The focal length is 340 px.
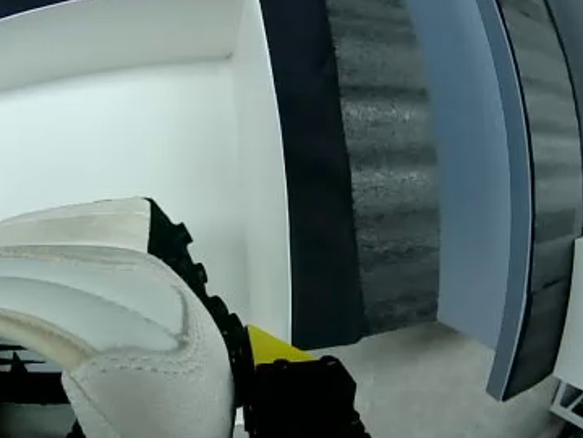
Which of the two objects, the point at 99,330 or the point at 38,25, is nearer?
the point at 99,330

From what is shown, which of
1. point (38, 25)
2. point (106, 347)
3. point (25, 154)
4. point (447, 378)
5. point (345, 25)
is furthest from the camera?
point (447, 378)

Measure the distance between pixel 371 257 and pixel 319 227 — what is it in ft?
0.249

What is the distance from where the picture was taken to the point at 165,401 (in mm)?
63

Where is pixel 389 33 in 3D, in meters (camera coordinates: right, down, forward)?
(0.137, -0.230, 0.381)

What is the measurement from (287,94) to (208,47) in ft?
0.321

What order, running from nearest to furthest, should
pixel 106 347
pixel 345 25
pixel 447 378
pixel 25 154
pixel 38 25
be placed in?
1. pixel 106 347
2. pixel 38 25
3. pixel 25 154
4. pixel 345 25
5. pixel 447 378

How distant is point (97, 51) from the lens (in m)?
0.244

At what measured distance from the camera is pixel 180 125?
1.043ft

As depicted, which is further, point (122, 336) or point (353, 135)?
point (353, 135)

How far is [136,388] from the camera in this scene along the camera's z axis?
59 mm

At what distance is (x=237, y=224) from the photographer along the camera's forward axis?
1.106 feet

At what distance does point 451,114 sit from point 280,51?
0.466m

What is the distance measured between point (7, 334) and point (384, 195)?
38.0cm

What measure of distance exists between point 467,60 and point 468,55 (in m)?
0.011

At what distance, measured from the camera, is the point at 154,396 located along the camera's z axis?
61mm

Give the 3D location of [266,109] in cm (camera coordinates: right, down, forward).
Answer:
(-1.4, -6.8, 20.5)

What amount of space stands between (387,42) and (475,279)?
18.78 inches

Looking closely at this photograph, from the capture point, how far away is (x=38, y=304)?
2.35 inches

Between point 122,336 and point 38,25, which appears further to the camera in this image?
point 38,25

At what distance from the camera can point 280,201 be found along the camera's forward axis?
20.8 centimetres

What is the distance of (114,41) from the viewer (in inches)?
9.24

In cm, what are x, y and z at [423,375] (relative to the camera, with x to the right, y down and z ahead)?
(61.7, 68.7, 133.8)
